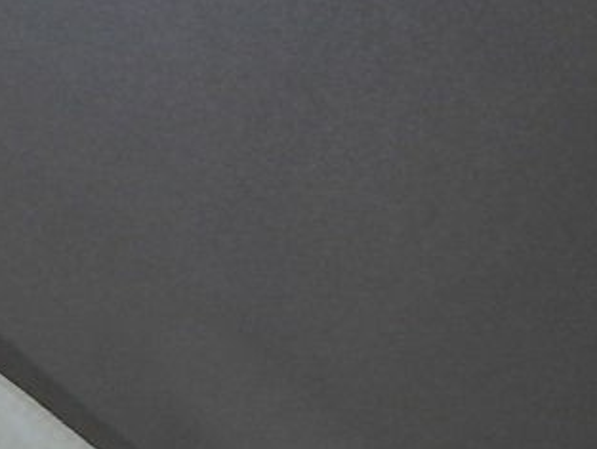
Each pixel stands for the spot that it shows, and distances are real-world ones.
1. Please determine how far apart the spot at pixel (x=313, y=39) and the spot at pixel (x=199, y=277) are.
58 millimetres
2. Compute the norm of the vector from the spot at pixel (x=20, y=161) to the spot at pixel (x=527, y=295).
124 millimetres
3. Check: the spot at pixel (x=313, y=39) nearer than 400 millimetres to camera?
yes
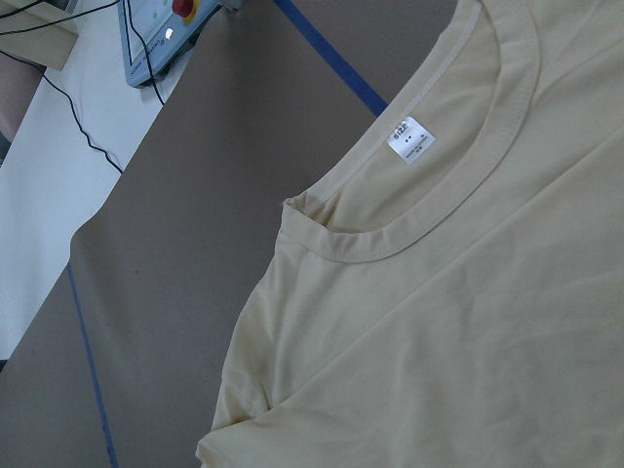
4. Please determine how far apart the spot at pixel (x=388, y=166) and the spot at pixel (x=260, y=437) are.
195 millimetres
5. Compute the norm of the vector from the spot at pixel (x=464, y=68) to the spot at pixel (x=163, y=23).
528 millimetres
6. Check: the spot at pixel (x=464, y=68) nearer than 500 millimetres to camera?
yes
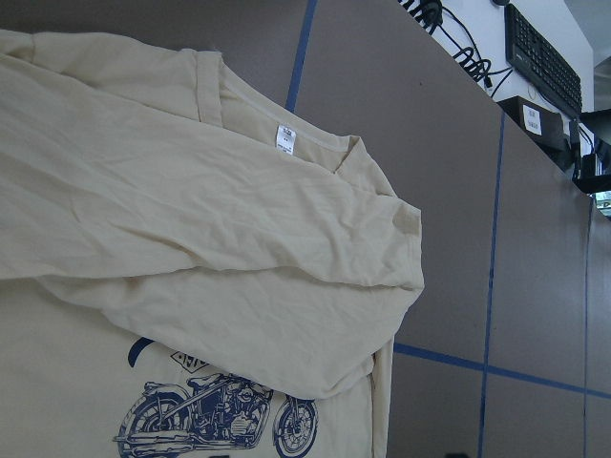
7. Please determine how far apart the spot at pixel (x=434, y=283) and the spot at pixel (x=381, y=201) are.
136 millimetres
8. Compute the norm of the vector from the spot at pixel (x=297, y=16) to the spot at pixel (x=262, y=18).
46 millimetres
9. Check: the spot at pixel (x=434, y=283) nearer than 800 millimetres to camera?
yes
